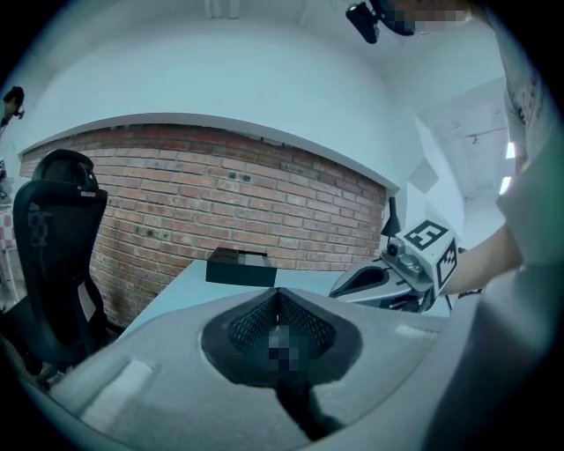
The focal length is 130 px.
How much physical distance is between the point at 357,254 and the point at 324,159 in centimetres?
68.9

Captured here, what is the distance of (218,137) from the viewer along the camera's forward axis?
60.0 centimetres

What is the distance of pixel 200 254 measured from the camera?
0.61 meters

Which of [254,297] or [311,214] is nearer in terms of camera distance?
[254,297]

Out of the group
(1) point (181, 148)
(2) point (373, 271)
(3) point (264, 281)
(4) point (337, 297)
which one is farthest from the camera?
(1) point (181, 148)

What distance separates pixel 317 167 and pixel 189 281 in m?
0.85

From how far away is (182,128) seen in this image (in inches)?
21.34

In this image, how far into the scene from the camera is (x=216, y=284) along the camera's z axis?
417 millimetres

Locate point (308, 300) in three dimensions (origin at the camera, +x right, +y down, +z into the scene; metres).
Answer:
(0.019, 0.051, 0.079)

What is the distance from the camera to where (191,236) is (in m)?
0.60

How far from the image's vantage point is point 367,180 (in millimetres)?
870

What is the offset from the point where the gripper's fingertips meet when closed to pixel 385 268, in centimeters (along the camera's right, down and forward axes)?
(14.8, 1.3, 5.1)

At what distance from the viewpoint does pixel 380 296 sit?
12.4 centimetres

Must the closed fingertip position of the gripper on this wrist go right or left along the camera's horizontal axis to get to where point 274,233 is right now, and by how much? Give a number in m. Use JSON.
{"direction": "left", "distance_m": 0.037}

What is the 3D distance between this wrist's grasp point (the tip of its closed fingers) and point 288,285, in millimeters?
466

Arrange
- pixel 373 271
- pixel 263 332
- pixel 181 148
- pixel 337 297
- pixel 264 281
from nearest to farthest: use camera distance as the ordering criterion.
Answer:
pixel 263 332 → pixel 337 297 → pixel 373 271 → pixel 264 281 → pixel 181 148

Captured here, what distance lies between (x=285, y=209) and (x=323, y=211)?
0.24 meters

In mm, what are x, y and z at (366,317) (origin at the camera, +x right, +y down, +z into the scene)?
(42, 46, 51)

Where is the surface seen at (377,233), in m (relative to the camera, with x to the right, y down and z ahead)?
(0.781, 0.080, 0.923)

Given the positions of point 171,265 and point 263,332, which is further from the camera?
point 171,265

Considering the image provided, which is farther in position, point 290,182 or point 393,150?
point 393,150

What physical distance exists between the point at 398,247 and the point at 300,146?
2.231 ft

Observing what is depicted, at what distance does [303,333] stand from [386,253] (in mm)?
188

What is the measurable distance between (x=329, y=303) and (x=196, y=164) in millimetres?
774

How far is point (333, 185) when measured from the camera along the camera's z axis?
2.590 ft

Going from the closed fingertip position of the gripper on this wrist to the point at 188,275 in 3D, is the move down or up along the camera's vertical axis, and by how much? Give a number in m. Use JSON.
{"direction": "down", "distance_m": 0.141}

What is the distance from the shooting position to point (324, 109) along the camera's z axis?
0.60 meters
